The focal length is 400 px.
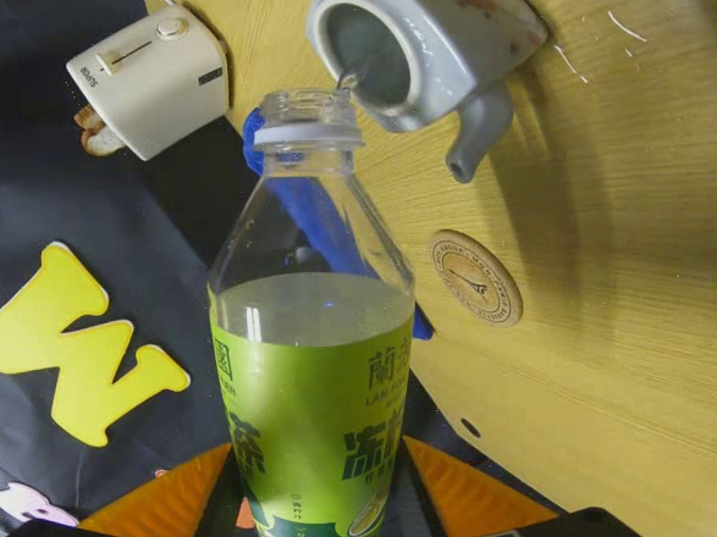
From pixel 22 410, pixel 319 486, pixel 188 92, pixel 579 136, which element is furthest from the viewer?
pixel 22 410

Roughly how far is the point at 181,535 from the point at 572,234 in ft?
0.752

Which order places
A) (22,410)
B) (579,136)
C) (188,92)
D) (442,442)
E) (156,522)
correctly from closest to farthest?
(156,522) < (579,136) < (188,92) < (22,410) < (442,442)

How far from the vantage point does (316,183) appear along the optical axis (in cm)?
9.6

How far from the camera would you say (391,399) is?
99 mm

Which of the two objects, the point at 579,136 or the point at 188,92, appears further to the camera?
the point at 188,92

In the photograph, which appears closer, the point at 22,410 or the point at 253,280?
the point at 253,280

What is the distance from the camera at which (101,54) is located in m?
0.258

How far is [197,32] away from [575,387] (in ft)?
1.673

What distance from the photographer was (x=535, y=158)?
18.1cm

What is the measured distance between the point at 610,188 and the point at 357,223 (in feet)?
0.444

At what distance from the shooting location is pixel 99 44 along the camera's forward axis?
259 millimetres

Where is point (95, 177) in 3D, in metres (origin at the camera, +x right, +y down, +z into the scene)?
(-0.377, -0.159, 0.463)

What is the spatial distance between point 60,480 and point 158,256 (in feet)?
1.948

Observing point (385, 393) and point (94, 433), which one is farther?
point (94, 433)

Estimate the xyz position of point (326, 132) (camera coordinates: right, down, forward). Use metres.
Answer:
(-0.007, -0.039, 0.092)

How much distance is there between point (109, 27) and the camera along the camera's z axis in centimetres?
43.1

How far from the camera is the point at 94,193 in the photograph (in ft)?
1.528

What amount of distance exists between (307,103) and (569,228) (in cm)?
16.9

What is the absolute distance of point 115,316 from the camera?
50.5 cm

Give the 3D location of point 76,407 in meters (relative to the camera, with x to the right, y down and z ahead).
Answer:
(-0.471, 0.265, 0.494)

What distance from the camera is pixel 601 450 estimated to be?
1.004 ft

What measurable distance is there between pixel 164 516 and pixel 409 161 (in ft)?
0.923
